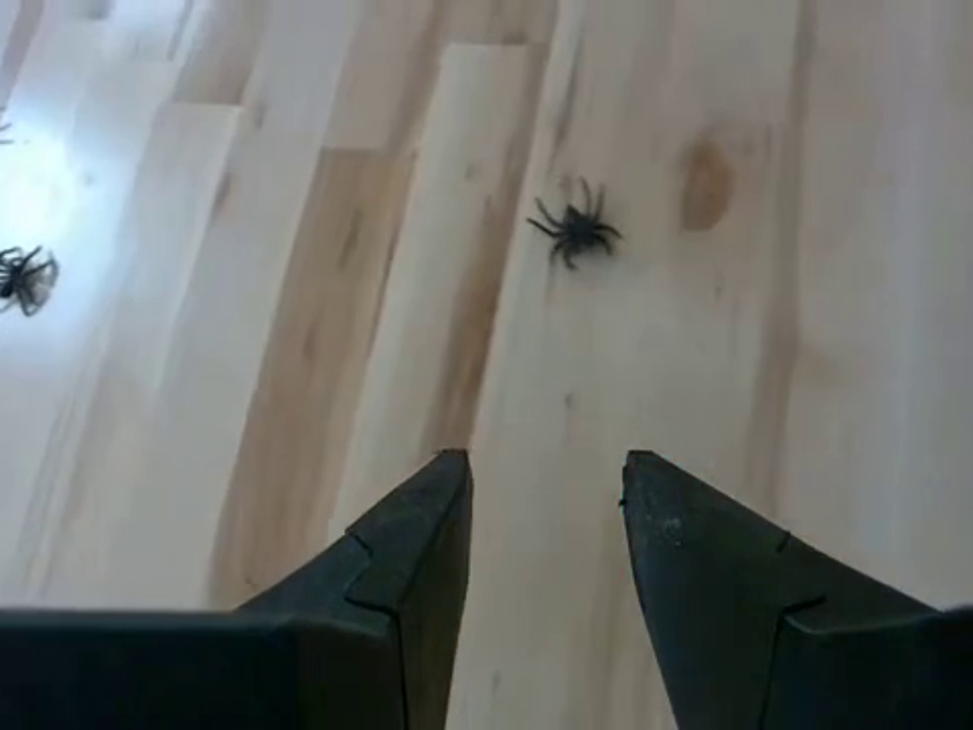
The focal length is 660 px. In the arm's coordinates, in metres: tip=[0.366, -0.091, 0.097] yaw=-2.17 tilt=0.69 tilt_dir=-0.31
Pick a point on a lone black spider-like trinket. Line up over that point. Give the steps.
Lone black spider-like trinket: pixel (574, 226)
Going straight down, the gripper lands at: (604, 527)
Gap right in the picture ≈ -0.005 m
Gap up in the picture ≈ 0.105 m
Picture right, in the arm's axes = (cos(yaw), sin(yaw)) = (cos(-2.17), sin(-2.17)) = (-0.564, -0.826)
Picture up, in the arm's axes = (-sin(yaw), cos(yaw)) = (0.826, -0.564)
Move = gap right · picture right + gap up · picture up = -0.005 · (-0.564, -0.826) + 0.105 · (0.826, -0.564) = (0.090, -0.055) m
New position = tip + move = (0.366, -0.091) + (0.090, -0.055) = (0.456, -0.146) m
Length of the move = √(0.090² + (-0.055)²) = 0.105 m
Already lined up (within 0.02 m)? 0.105 ≥ 0.02, so no
